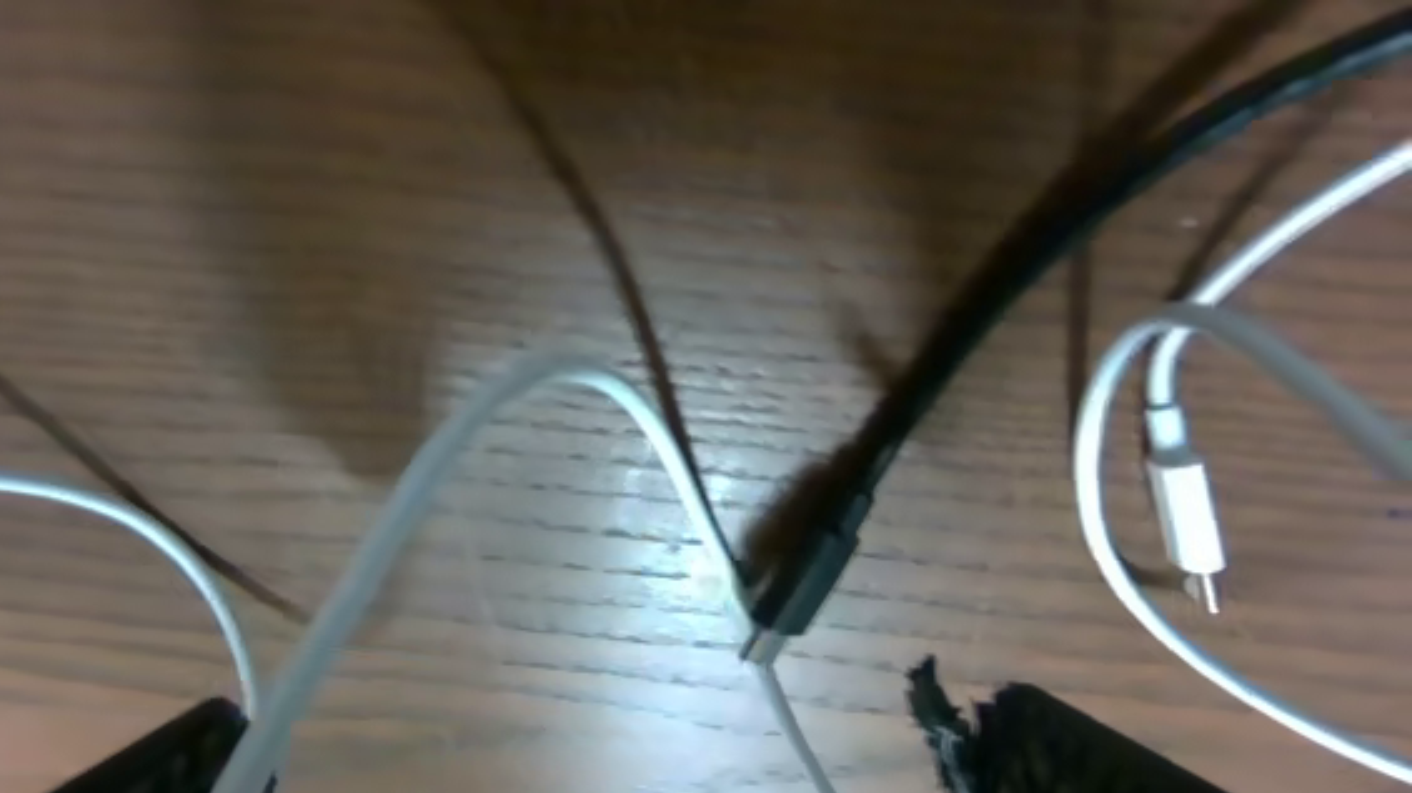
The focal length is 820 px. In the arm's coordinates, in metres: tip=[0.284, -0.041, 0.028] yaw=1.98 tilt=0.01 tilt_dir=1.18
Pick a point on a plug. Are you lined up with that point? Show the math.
Plug: pixel (797, 589)
Going straight down, the gripper lands at: (609, 547)
Error right in the picture ≈ 0.029 m
Error up in the picture ≈ -0.003 m
Picture right, in the arm's axes = (cos(yaw), sin(yaw)) = (cos(1.98), sin(1.98)) = (-0.398, 0.917)
Picture up, in the arm's axes = (-sin(yaw), cos(yaw)) = (-0.917, -0.398)
Move = error right * picture right + error up * picture up = 0.029 * (-0.398, 0.917) + (-0.003) * (-0.917, -0.398) = (-0.009, 0.028) m
New position = tip + move = (0.284, -0.041) + (-0.009, 0.028) = (0.275, -0.013) m
Distance to move = sqrt((-0.009)^2 + 0.028^2) = 0.029 m
Lined up (within 0.02 m)? 0.029 >= 0.02, so no
